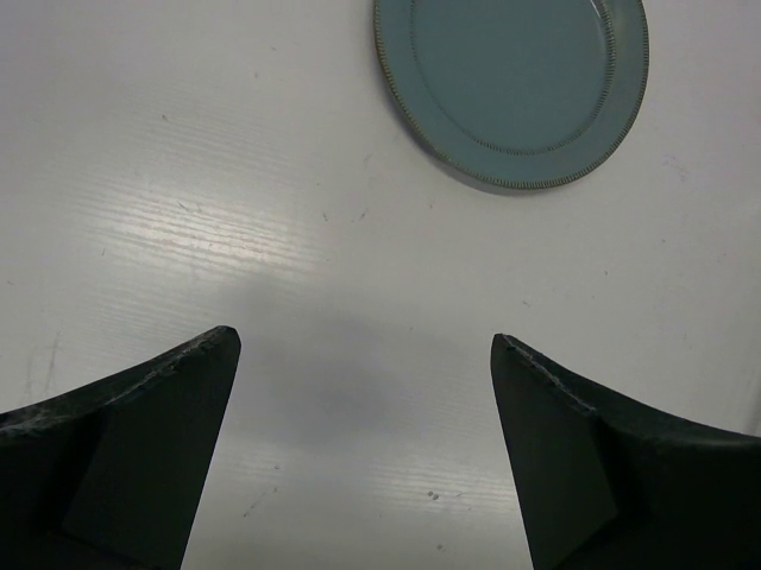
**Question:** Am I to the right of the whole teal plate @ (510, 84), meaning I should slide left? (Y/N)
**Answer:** N.

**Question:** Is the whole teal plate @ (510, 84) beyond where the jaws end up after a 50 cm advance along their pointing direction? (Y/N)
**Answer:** N.

